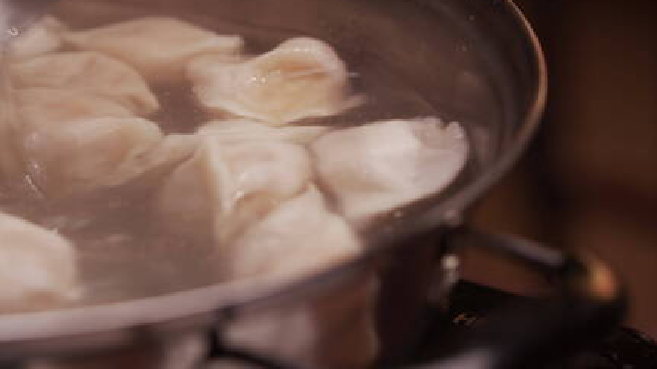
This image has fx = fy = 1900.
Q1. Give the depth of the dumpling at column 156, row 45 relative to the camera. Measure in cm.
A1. Roughly 76.6cm.

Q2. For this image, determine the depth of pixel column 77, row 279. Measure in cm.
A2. Somewhere near 63.3cm.

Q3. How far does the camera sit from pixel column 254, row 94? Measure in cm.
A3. Around 75.0cm.

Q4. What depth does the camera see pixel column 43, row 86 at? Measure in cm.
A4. About 75.1cm from the camera.

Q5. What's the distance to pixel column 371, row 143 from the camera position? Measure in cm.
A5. It's 70.4cm away.

